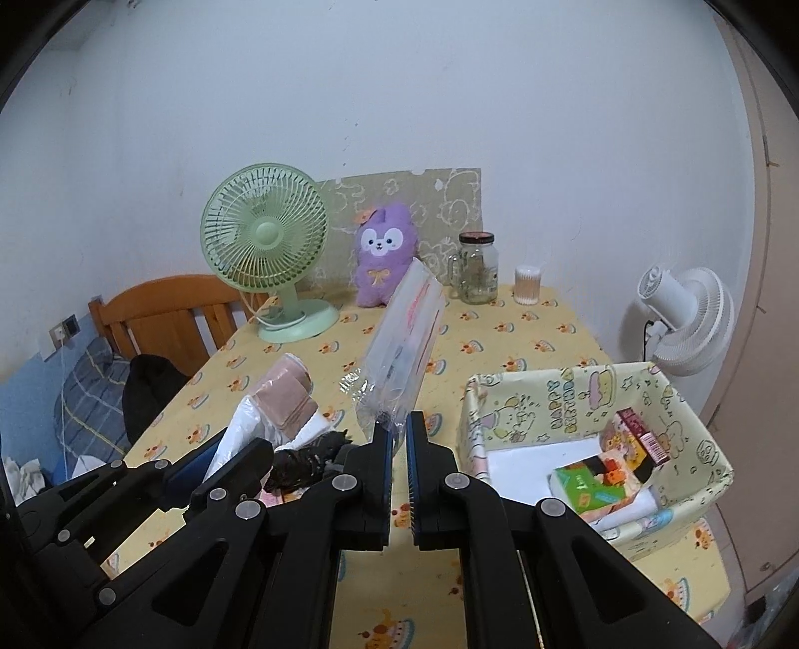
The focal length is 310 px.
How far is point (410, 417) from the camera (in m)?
0.11
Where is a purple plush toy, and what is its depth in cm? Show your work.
Pixel: (387, 237)
Opposite edges: (358, 254), (413, 255)
Size in pixels = √((413 - 358)² + (255 - 254)²) = 55 px
Physical size ≈ 11.5 cm
Depth = focal length · physical size / size in pixels = 310 · 11.5 / 55 = 64.8 cm
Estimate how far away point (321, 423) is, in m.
0.32
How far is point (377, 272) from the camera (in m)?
0.61
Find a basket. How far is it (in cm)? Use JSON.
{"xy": [542, 406], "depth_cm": 24.3}
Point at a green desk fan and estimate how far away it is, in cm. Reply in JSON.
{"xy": [264, 221], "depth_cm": 40.5}
